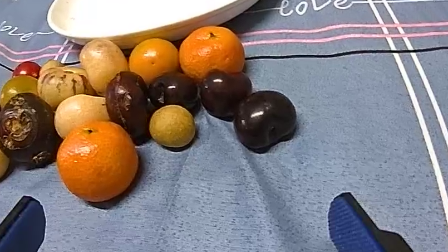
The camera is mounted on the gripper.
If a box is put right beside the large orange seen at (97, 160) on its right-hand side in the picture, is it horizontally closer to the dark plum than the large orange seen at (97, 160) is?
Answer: yes
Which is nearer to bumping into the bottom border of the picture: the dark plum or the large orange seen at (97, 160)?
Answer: the large orange
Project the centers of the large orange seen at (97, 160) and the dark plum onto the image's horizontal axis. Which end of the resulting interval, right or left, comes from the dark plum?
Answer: right
